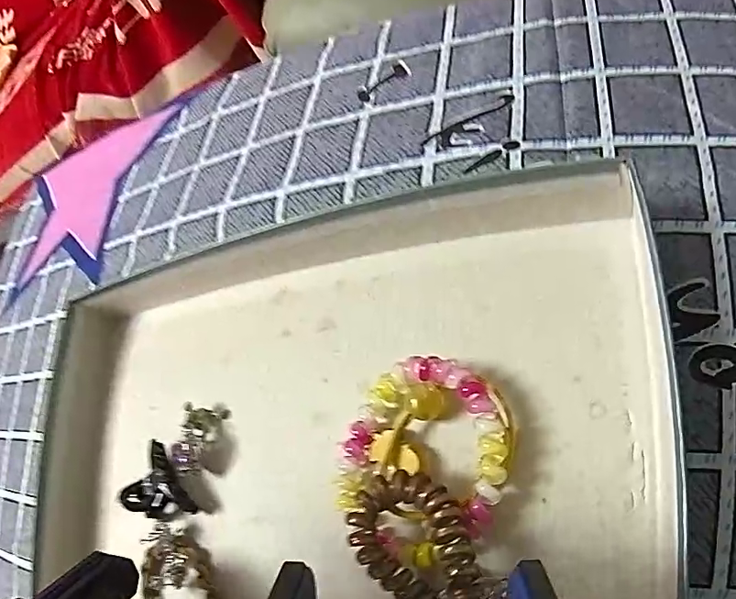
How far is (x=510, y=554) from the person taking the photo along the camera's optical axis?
0.538 ft

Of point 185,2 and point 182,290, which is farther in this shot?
point 185,2

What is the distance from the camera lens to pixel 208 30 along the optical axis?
0.748 meters

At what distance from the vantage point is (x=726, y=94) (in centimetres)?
19.7

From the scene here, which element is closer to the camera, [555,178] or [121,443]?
[555,178]

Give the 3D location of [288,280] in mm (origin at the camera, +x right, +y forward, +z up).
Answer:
(-36, 256, 9)

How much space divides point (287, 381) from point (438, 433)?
2.86 inches

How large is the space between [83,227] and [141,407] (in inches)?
7.55

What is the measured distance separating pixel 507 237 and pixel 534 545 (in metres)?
0.115

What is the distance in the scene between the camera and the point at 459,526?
0.540ft

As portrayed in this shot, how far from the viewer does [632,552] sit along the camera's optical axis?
147 millimetres

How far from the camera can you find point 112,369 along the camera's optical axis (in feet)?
0.977

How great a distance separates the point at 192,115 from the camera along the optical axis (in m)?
0.372

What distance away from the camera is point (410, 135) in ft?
0.858

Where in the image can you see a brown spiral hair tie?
(424, 545)

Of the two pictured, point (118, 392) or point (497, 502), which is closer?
point (497, 502)

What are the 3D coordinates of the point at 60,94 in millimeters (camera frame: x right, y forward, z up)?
(-565, 900, 417)

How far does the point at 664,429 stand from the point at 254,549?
16.1 cm
